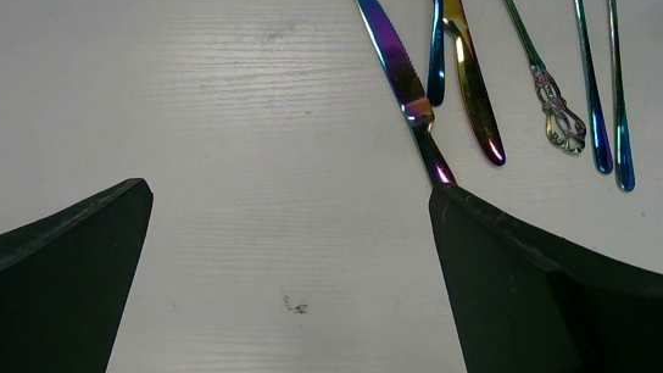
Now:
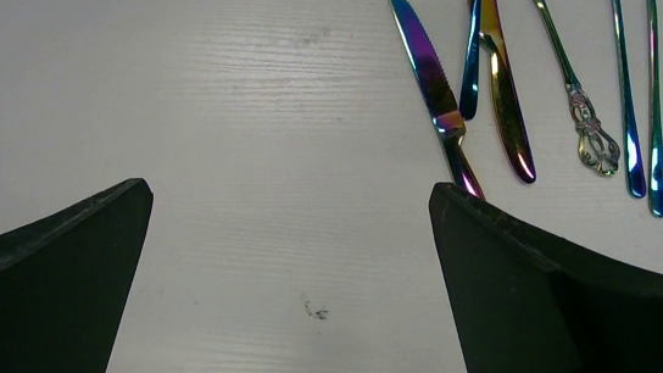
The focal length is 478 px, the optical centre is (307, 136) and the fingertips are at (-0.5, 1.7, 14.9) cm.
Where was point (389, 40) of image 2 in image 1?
[354, 31]
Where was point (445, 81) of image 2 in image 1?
[412, 69]
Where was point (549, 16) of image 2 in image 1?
out of view
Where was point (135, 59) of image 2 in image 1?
[98, 63]
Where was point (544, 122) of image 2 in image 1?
[510, 104]
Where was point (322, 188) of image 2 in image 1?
[295, 182]
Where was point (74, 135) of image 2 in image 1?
[39, 144]
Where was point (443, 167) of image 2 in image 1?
[414, 154]
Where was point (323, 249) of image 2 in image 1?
[299, 243]
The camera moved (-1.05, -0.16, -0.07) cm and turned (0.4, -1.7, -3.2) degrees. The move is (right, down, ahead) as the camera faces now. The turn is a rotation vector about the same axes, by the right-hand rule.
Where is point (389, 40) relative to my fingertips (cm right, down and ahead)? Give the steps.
Same point in image 1: (354, 31)
Lens distortion: small
Corrected for the turn = (354, 31) rotated by (-0.4, 1.7, 3.2) degrees = (374, 37)
Disparity in x = 374 - 389 = -15 px
Pixels from centre = 374 - 307 = 67 px
Depth = (focal length * move right - pixels from centre * move ahead) / disparity = (478 * (-1.05) - 67 * (-0.07)) / (-15) = (-501.9 - (-4.69)) / (-15) = -497.21 / (-15) = 33.1 cm
Right of the camera = (x - centre x) * depth / focal length = (389 - 307) * 33.1 / 478 = 5.7 cm
Down from the camera = (y - centre y) * depth / focal length = (40 - 136) * 33.1 / 478 = -6.6 cm
From the fingertips = (right, down, depth) - fingertips = (5.7, -6.6, 33.1) - (-0.5, 1.7, 14.9) = (6.2, -8.3, 18.2) cm
Would closing now pinch that exact spot? no
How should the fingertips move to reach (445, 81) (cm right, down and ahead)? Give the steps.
Same point in image 1: (412, 69)
Lens distortion: small
Corrected for the turn = (412, 69) rotated by (-0.4, 1.7, 3.2) degrees = (430, 78)
Disparity in x = 430 - 445 = -15 px
Pixels from centre = 430 - 307 = 123 px
Depth = (focal length * move right - pixels from centre * move ahead) / disparity = (478 * (-1.05) - 123 * (-0.07)) / (-15) = (-501.9 - (-8.61)) / (-15) = -493.29 / (-15) = 32.9 cm
Right of the camera = (x - centre x) * depth / focal length = (445 - 307) * 32.9 / 478 = 9.5 cm
Down from the camera = (y - centre y) * depth / focal length = (81 - 136) * 32.9 / 478 = -3.8 cm
From the fingertips = (right, down, depth) - fingertips = (9.5, -3.8, 32.9) - (-0.5, 1.7, 14.9) = (10.0, -5.5, 18.0) cm
Would closing now pinch that exact spot? no
